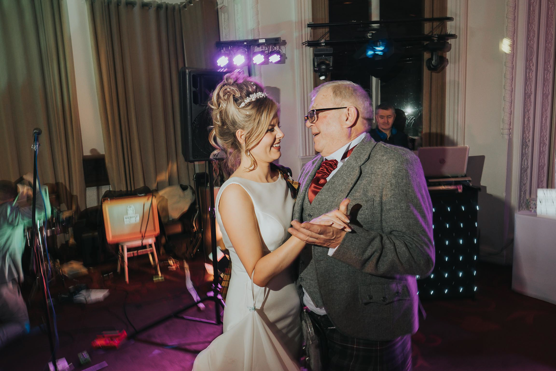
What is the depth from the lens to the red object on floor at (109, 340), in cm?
292.6
